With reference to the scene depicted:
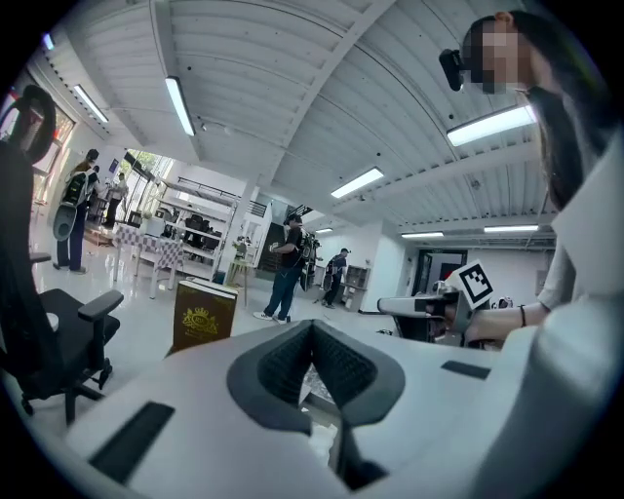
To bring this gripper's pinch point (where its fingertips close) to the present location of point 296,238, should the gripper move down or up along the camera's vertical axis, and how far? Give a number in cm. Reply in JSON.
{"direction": "up", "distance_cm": 19.3}

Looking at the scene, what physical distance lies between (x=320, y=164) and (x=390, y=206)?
2065 mm

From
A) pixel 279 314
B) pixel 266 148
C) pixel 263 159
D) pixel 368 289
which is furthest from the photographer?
pixel 368 289

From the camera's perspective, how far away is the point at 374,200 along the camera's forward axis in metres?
2.95

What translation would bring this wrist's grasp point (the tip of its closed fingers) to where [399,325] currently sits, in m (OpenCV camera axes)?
(0.142, 0.077, 0.101)

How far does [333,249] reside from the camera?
537.3cm

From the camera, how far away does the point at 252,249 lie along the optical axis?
5.35 m

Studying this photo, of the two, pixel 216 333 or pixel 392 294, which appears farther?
pixel 392 294

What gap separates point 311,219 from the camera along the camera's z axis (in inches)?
207.79

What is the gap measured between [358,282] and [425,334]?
4241 mm

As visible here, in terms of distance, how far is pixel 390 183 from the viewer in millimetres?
2534

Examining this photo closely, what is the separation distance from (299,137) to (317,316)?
11.099 ft

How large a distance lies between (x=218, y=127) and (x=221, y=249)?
250.5 cm

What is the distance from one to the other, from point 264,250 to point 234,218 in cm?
246.9

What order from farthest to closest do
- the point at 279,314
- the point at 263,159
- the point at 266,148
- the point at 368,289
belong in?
1. the point at 368,289
2. the point at 263,159
3. the point at 266,148
4. the point at 279,314

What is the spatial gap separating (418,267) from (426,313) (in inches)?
242.35

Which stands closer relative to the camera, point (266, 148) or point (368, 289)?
point (266, 148)

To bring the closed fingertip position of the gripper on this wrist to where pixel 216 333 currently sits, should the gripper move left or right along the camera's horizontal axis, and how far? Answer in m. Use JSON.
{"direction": "left", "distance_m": 0.249}

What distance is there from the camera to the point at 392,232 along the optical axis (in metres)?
4.24

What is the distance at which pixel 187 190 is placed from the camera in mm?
2653

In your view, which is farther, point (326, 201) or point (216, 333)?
point (326, 201)

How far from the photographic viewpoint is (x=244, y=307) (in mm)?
2261

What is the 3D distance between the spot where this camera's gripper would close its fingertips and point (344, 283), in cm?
454.9

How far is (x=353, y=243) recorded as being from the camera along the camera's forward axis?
4.76 meters

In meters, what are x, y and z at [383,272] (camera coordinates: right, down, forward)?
(2.181, 0.719, 4.103)

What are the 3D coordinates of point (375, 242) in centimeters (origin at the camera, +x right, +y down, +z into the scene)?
(189.9, -18.3, 407.3)

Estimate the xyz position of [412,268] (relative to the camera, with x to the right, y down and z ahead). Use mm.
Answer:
(3772, 743, 4769)
